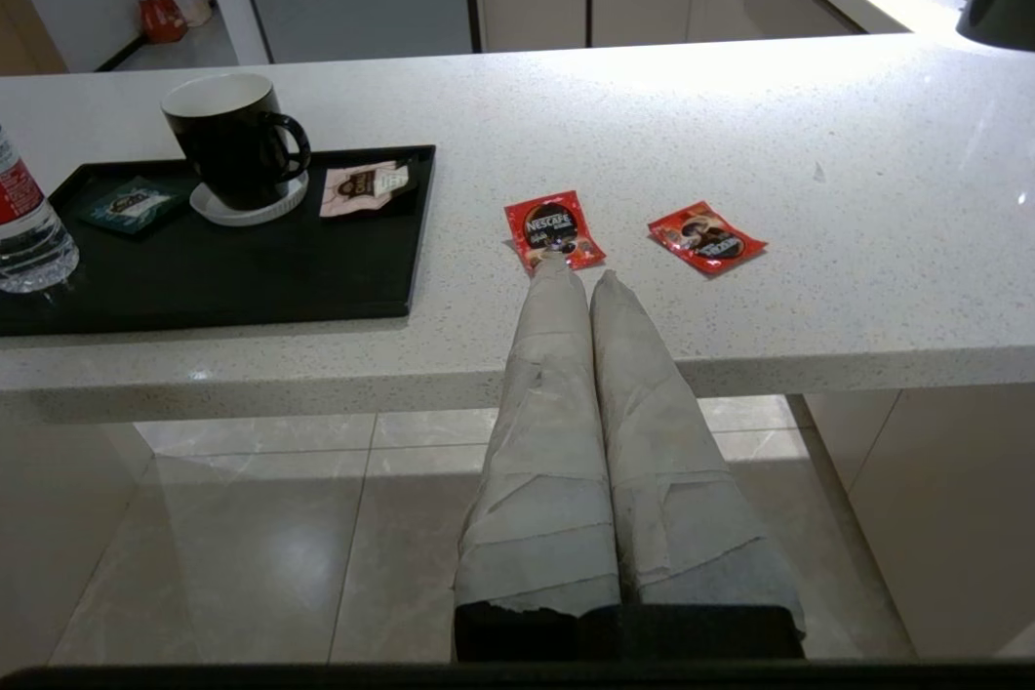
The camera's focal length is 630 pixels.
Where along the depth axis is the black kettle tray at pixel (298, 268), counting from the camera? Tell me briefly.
Looks like 20.0 inches.

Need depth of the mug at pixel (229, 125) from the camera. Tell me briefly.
That's 19.9 inches.

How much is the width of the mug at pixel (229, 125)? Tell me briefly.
About 3.5 inches across.

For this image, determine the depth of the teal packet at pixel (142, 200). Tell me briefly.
It's 22.9 inches away.

